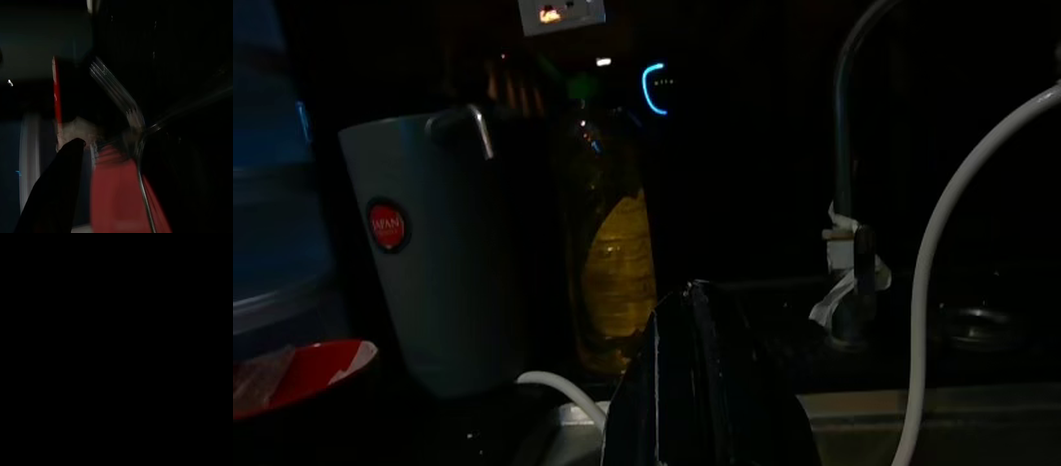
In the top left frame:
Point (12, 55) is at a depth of 0.287 m.
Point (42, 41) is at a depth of 0.294 m.
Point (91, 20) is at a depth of 0.323 m.
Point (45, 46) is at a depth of 0.297 m.
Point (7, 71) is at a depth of 0.300 m.
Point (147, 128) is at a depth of 0.099 m.
